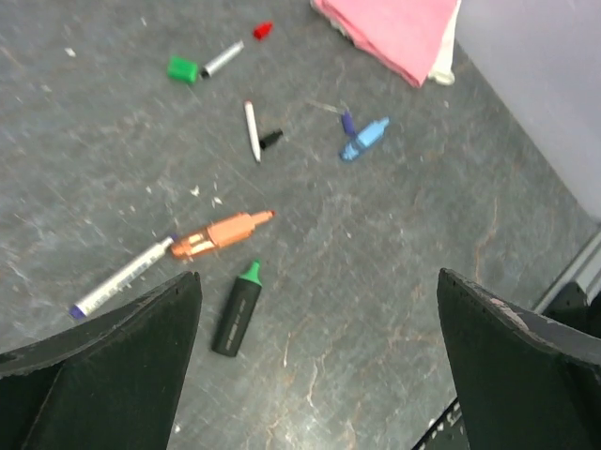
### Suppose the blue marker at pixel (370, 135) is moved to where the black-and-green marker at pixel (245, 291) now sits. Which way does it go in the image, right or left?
left

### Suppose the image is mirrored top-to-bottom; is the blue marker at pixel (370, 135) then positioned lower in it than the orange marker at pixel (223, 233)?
yes

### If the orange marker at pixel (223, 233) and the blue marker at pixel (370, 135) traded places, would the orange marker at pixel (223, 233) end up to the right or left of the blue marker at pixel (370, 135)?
right

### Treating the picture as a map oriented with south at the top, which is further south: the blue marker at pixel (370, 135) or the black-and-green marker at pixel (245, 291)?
the blue marker

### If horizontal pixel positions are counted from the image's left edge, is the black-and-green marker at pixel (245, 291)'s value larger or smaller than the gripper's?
smaller

